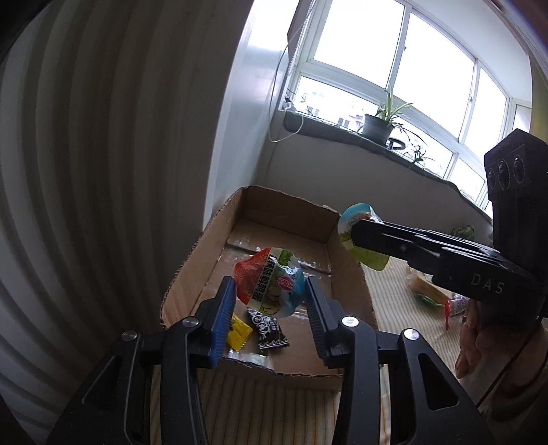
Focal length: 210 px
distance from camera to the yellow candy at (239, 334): 0.169 m
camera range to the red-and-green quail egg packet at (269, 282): 0.108 m
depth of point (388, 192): 0.795 m
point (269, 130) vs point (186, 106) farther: point (269, 130)
